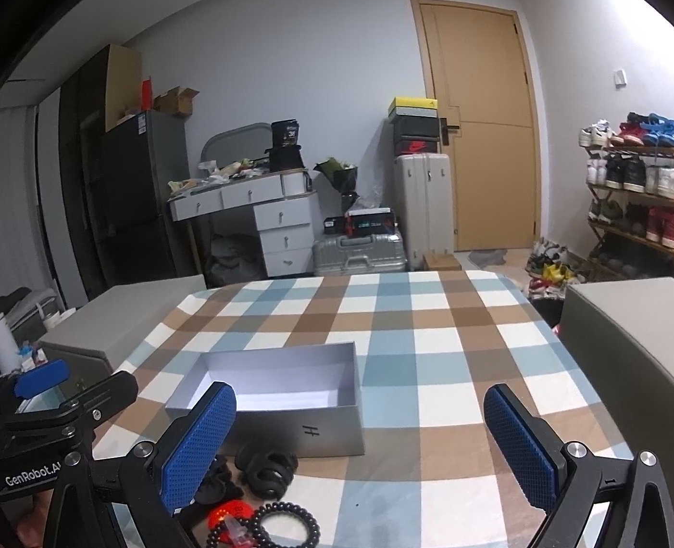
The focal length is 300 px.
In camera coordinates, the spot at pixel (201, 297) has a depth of 25.3 in.
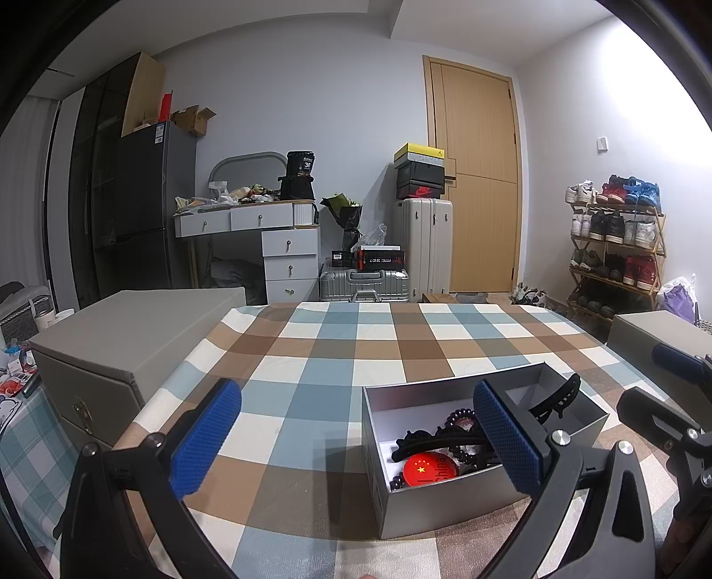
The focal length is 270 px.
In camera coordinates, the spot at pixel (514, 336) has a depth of 16.6 in.
